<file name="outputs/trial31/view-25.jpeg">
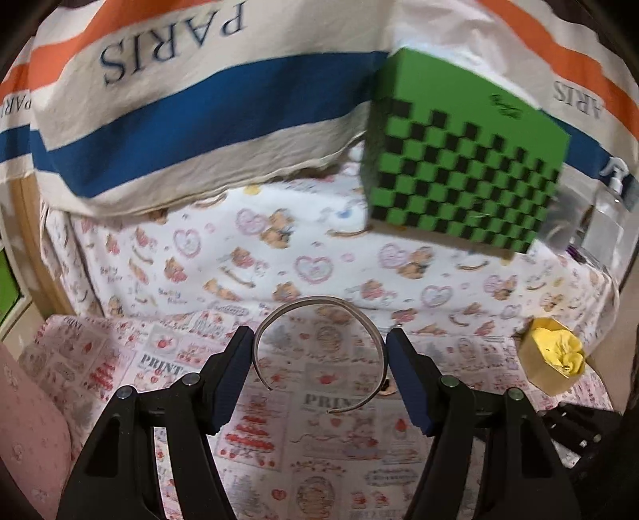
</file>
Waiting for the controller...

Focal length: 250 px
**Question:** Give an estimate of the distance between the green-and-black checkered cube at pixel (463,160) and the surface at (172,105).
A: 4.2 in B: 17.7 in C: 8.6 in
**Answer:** C: 8.6 in

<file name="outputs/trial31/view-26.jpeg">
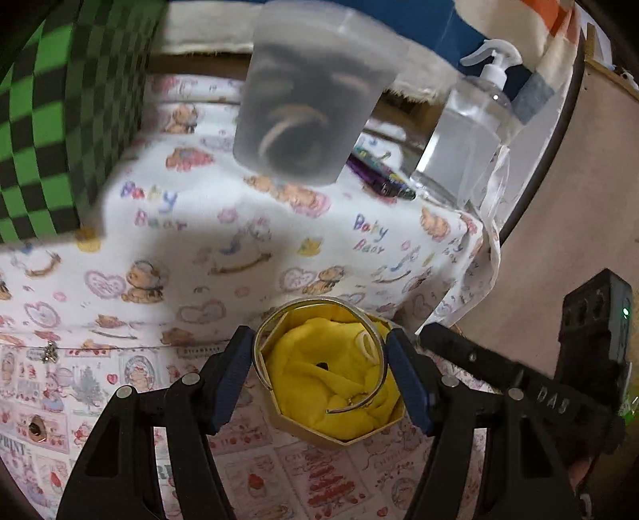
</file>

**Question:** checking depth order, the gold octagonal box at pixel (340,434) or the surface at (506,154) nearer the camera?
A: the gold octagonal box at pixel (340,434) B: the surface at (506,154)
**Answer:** A: the gold octagonal box at pixel (340,434)

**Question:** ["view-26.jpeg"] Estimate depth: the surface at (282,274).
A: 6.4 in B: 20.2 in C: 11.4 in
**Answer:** A: 6.4 in

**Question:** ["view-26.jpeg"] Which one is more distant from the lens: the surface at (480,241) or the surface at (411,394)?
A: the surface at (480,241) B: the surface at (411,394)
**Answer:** A: the surface at (480,241)

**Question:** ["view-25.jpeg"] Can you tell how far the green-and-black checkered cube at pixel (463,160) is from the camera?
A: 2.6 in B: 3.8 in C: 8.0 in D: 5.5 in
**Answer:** D: 5.5 in

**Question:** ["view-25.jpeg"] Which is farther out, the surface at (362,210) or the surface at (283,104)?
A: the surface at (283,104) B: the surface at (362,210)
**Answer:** B: the surface at (362,210)

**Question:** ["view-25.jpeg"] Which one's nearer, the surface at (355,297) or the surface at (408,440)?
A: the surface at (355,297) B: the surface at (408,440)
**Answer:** B: the surface at (408,440)

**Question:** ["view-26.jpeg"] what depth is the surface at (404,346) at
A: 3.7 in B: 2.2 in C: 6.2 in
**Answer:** A: 3.7 in

